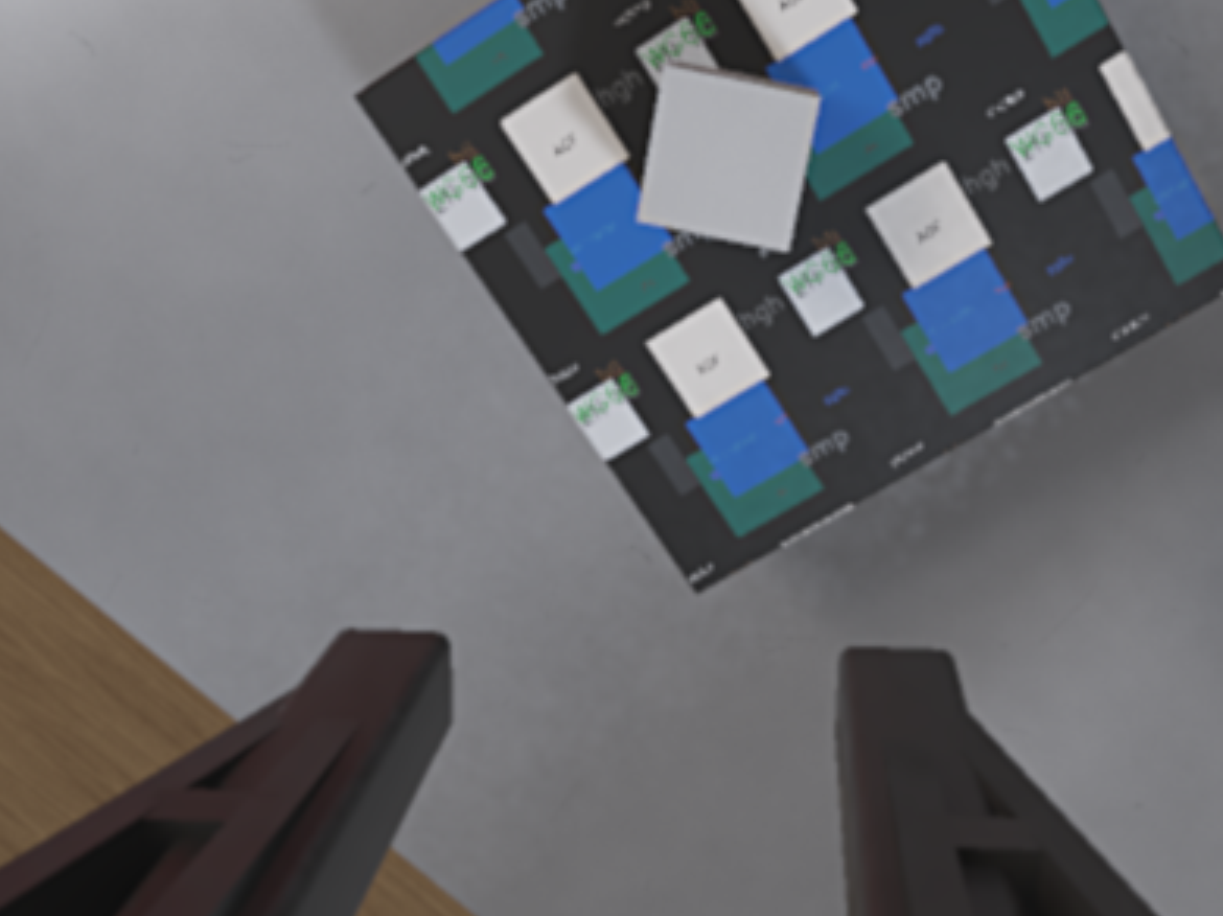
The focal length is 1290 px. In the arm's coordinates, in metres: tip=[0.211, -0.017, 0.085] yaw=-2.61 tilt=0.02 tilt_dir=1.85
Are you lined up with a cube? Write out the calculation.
Cube: pixel (729, 155)
Going straight down, the gripper lands at: (733, 300)
Gap right in the image ≈ 0.000 m
Gap up in the image ≈ 0.031 m
Image right, in the arm's axes = (cos(yaw), sin(yaw)) = (cos(-2.61), sin(-2.61)) = (-0.862, -0.507)
Image up, in the arm's axes = (-sin(yaw), cos(yaw)) = (0.507, -0.862)
Move = gap right × image right + gap up × image up = 0.000 × (-0.862, -0.507) + 0.031 × (0.507, -0.862) = (0.016, -0.027) m
Goal = tip + move = (0.211, -0.017) + (0.016, -0.027) = (0.227, -0.044) m
Distance to move = √(0.016² + (-0.027)²) = 0.031 m
Lined up (within 0.02 m)? 0.031 ≥ 0.02, so no
